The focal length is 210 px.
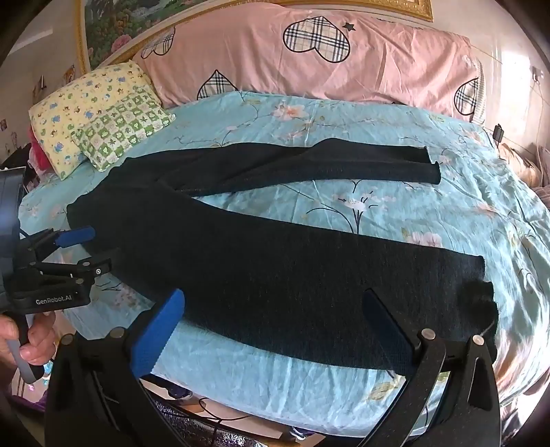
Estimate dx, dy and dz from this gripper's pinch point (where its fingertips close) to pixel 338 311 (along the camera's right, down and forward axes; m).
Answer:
(0.045, 0.023, 0.006)

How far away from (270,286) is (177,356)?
4.03 inches

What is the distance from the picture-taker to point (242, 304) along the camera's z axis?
154 mm

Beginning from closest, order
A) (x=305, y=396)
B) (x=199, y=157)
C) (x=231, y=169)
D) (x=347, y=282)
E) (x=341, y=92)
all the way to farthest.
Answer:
1. (x=305, y=396)
2. (x=347, y=282)
3. (x=231, y=169)
4. (x=199, y=157)
5. (x=341, y=92)

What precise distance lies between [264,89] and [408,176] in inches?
22.08

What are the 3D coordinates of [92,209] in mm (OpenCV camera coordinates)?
(-362, -34, 309)

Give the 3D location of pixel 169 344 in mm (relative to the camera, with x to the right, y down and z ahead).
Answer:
(-89, 102, 146)

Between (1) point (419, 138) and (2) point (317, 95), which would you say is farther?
(2) point (317, 95)

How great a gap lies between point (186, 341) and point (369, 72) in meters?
0.754

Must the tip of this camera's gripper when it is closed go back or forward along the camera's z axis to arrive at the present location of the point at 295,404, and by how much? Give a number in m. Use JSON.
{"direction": "back", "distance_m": 0.021}

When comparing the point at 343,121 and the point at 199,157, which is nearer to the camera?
the point at 199,157

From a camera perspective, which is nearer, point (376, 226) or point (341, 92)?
point (376, 226)

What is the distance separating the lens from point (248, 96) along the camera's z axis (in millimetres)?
602

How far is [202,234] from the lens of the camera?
22.2cm

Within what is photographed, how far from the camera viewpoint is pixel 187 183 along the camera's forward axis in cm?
32.5

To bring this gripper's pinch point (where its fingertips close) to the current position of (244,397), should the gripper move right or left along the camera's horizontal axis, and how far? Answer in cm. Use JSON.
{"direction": "left", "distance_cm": 2.2}

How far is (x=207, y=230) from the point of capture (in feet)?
0.738

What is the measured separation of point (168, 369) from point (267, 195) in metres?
0.229

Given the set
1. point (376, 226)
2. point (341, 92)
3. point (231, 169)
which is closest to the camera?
point (376, 226)

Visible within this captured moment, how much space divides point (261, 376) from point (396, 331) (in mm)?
103

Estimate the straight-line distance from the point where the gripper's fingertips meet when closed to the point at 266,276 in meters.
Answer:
0.040

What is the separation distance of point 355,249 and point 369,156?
0.180 meters

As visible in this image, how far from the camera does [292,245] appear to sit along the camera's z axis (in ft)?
0.616

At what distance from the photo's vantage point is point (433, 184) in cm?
23.8

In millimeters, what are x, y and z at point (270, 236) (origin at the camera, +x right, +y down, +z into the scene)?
(-3, 9, 202)

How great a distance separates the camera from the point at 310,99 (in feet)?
1.859

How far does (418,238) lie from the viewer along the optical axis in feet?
0.569
